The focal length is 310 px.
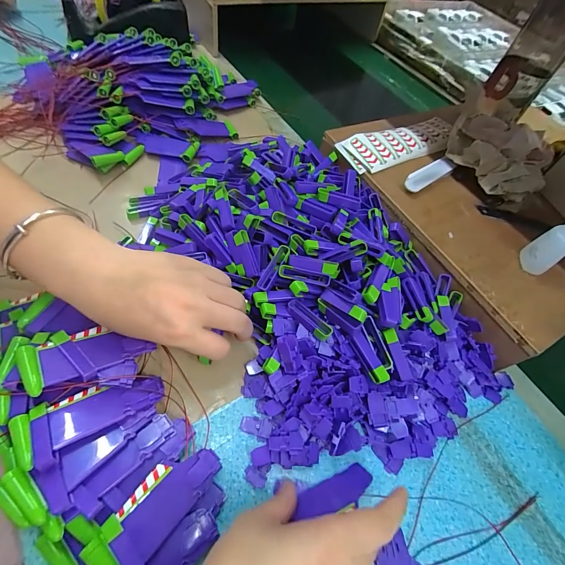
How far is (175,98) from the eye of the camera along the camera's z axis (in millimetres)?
421

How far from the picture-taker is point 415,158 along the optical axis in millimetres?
411

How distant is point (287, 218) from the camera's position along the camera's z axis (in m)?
0.317

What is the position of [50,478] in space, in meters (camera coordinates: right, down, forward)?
(-0.148, 0.126, 0.199)

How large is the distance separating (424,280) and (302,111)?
510mm

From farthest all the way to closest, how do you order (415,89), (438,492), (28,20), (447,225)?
(415,89), (28,20), (447,225), (438,492)

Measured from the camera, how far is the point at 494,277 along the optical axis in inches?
12.45

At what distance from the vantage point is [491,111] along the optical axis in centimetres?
45.3

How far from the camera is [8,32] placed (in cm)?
53.2

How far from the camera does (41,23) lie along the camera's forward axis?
1.842ft

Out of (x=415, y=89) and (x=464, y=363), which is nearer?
(x=464, y=363)

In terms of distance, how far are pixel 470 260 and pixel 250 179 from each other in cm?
24.5

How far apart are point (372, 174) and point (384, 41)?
0.600 metres

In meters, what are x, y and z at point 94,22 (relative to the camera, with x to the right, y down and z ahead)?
(-0.298, -0.413, 0.493)

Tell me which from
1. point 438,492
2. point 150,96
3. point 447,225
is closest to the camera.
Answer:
point 438,492

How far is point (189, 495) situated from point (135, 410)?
2.87 inches

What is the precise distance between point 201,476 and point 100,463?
0.071m

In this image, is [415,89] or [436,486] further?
[415,89]

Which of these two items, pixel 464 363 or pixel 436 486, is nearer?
pixel 436 486

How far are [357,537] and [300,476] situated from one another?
0.079 m

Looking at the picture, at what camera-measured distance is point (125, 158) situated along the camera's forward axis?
0.401 metres

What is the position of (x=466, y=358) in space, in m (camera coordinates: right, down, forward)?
(0.181, 0.074, 0.305)

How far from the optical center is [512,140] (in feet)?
1.339
